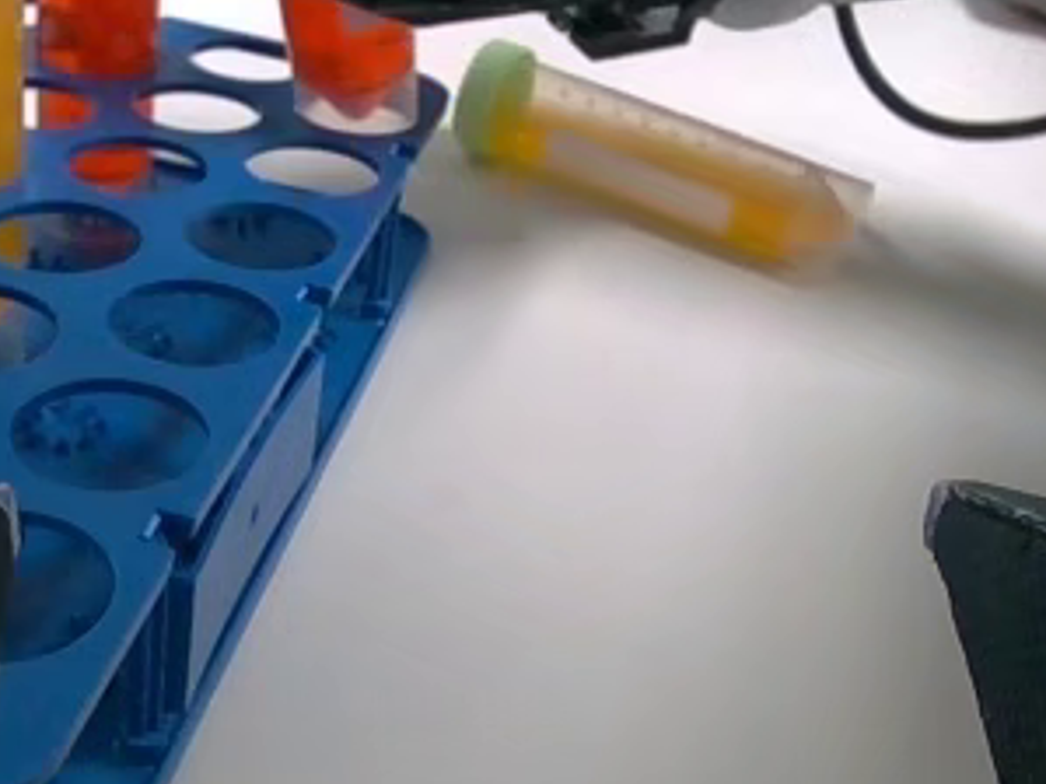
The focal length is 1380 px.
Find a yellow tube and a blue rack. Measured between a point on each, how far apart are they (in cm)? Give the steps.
Yellow tube: pixel (648, 162), depth ~ 39.2 cm
Blue rack: pixel (176, 313), depth ~ 24.3 cm
Gap in the image plane ~ 12.7 cm
Depth gap = 39.2 - 24.3 = 14.9 cm
Straight-line distance = sqrt(gap in the image plane**2 + depth gap**2) = sqrt(12.7**2 + 14.9**2) = 19.6 cm
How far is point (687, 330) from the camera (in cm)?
34.9
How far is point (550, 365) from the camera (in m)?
0.33
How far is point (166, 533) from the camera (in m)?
0.19
